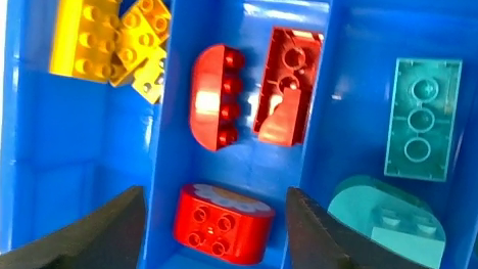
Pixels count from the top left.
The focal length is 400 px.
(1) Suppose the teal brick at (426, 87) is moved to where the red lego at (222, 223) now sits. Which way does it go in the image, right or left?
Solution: Left.
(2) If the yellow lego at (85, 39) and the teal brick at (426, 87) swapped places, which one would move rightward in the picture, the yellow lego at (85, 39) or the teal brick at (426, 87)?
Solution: The yellow lego.
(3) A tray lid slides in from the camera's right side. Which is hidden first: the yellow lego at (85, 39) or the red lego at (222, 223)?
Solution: The red lego.
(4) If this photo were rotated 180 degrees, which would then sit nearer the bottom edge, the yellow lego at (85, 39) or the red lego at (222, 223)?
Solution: The yellow lego.
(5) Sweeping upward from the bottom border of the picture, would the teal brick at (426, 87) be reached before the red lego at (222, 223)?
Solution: No.
